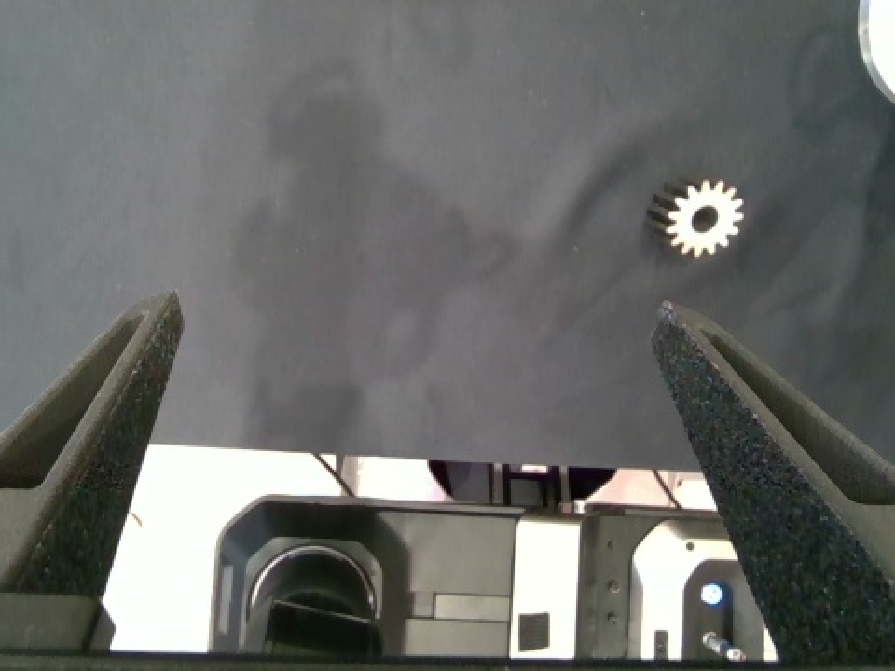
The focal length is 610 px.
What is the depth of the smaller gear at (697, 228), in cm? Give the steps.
Actual span ≈ 4.1 cm
Edges: (693, 184), (701, 256)
Span in the image = sqrt((701 - 693)^2 + (256 - 184)^2) = 72 px
Depth = focal length * actual span / span in the image = 610 * 4.1 / 72 = 34.7 cm
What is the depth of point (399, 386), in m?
0.389
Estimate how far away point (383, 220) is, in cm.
35.0
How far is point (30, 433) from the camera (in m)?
0.085
